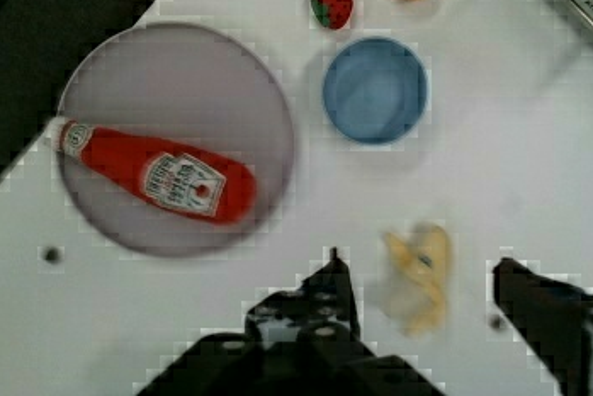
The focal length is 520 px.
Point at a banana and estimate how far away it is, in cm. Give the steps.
Location: (423, 286)
Edge pixels: (414, 335), (418, 225)
Apparent span = √((418 - 414)² + (335 - 225)²) = 110 px
Physical span ≈ 12.0 cm
Depth = focal length × physical span / apparent span = 520 × 12.0 / 110 = 56.7 cm
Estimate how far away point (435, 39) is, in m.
0.570
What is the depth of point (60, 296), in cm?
56.9
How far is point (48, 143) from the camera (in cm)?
57.0
